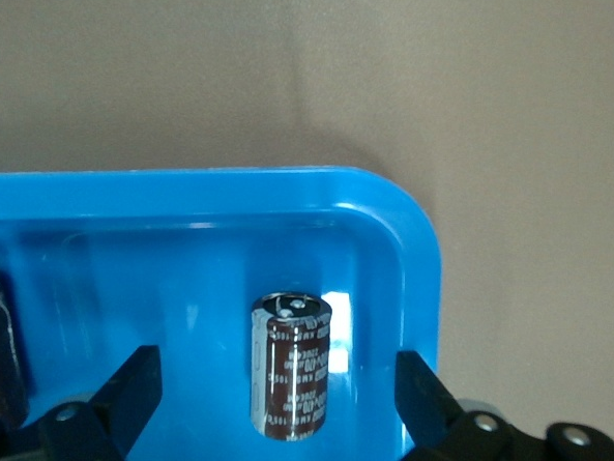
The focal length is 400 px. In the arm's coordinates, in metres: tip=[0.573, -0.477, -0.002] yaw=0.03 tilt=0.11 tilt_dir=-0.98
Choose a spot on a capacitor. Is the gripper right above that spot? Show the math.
Capacitor: pixel (292, 366)
Where the gripper would land: (279, 368)
Error right in the image ≈ 0.005 m
Error up in the image ≈ 0.016 m
Image right, in the arm's axes = (cos(yaw), sin(yaw)) = (cos(0.03), sin(0.03)) = (1.000, 0.030)
Image up, in the arm's axes = (-sin(yaw), cos(yaw)) = (-0.030, 1.000)
Move = error right × image right + error up × image up = 0.005 × (1.000, 0.030) + 0.016 × (-0.030, 1.000) = (0.005, 0.016) m
New position = tip + move = (0.573, -0.477) + (0.005, 0.016) = (0.578, -0.461) m
Length of the move = √(0.005² + 0.016²) = 0.017 m
Lined up (within 0.02 m)? 0.017 < 0.02, so yes
